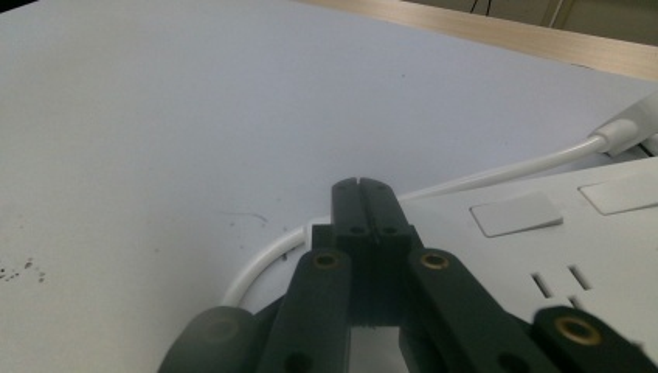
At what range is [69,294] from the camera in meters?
0.140

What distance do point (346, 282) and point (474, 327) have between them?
2.3 cm

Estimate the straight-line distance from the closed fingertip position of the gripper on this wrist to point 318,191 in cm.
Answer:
5.8

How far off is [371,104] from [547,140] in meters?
0.100

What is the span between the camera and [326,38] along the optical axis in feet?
0.919

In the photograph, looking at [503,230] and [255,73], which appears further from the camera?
[255,73]

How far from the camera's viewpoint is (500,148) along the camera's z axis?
0.590ft

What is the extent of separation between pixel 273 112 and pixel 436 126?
0.330 ft

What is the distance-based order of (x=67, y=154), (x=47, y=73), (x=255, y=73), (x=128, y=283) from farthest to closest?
(x=47, y=73)
(x=255, y=73)
(x=67, y=154)
(x=128, y=283)

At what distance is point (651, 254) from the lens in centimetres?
10.8

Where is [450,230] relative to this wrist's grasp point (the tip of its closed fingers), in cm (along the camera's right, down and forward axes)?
(3.4, 0.9, 0.6)

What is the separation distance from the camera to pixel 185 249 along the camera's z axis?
0.495 ft

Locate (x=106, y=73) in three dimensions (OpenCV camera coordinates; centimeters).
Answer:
(-17.6, -8.9, 26.5)

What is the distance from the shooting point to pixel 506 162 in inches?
6.82

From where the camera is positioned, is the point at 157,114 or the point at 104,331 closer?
the point at 104,331

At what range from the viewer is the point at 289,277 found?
0.138m

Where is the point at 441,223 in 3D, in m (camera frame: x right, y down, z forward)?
(0.041, 0.013, 0.121)

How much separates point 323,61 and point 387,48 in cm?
5.1

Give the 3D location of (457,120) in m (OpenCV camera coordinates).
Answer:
(0.076, -0.039, 0.198)

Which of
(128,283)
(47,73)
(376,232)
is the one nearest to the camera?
(376,232)

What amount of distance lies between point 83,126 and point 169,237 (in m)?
0.125

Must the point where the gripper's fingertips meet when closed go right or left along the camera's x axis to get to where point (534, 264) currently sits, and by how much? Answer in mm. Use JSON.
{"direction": "right", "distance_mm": 58}

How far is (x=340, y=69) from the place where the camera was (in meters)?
0.245

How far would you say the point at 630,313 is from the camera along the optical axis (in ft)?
0.316

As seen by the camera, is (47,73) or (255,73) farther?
(47,73)

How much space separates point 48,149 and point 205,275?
149 mm

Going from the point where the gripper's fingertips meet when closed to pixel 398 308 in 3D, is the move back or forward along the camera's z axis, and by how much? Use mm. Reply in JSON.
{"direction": "back", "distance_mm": 33}
